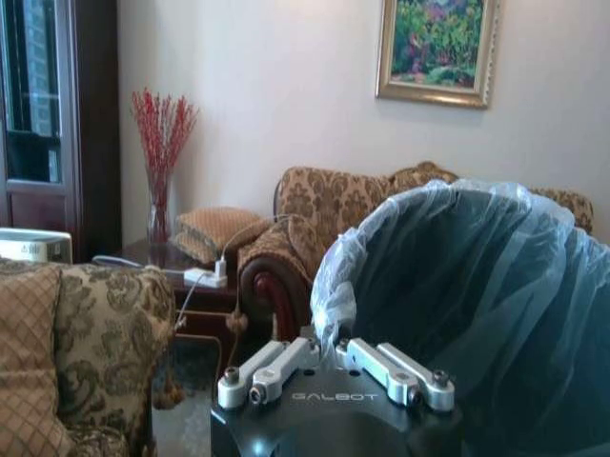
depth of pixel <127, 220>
About 2258 mm.
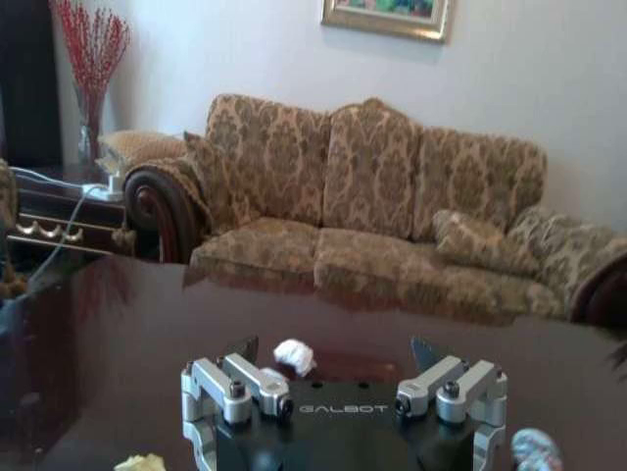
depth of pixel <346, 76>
About 2163 mm.
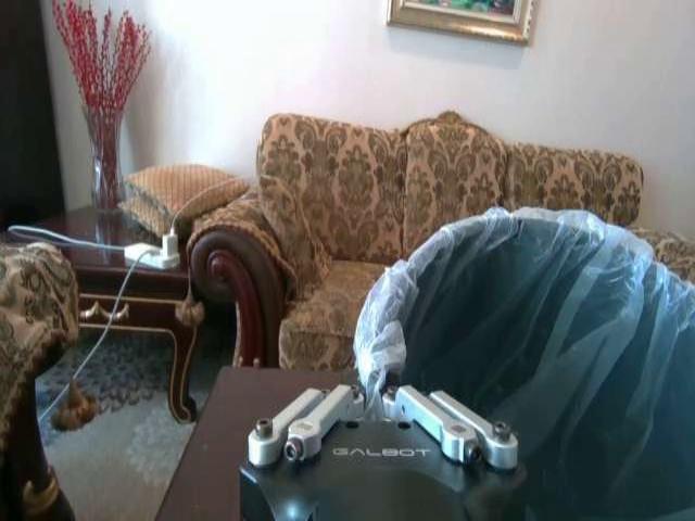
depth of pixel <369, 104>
About 2041 mm.
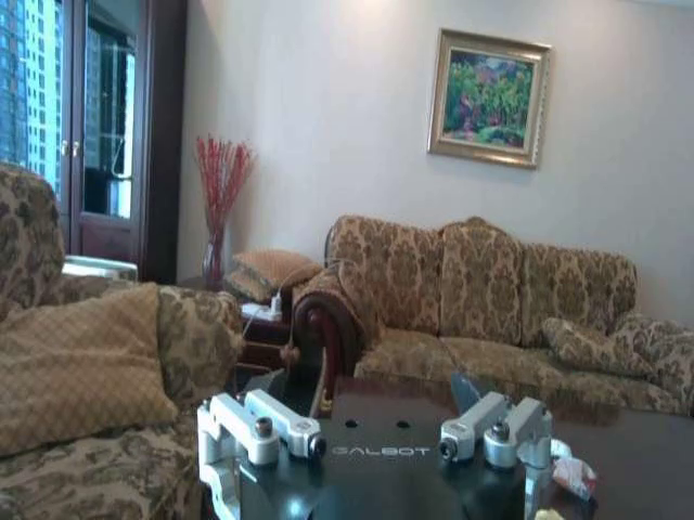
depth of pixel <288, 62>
About 2579 mm.
